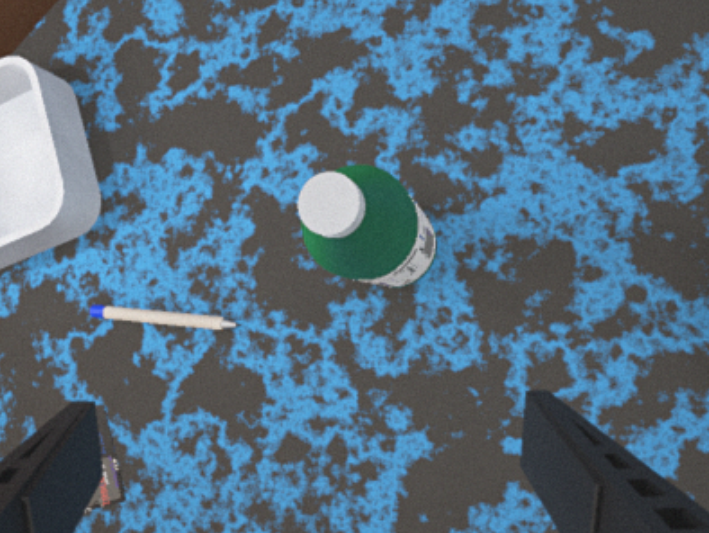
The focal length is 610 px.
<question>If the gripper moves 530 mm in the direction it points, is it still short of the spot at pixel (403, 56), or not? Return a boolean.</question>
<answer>False</answer>
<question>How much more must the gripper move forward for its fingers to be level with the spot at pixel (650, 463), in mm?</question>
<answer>I'd say 251 mm.</answer>
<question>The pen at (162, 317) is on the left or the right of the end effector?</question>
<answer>From what I can see, left.</answer>
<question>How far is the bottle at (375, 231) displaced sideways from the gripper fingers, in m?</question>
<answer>Roughly 0.035 m right.</answer>
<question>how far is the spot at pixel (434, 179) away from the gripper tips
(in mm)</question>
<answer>373 mm.</answer>
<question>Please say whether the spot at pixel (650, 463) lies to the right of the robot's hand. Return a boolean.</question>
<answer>True</answer>
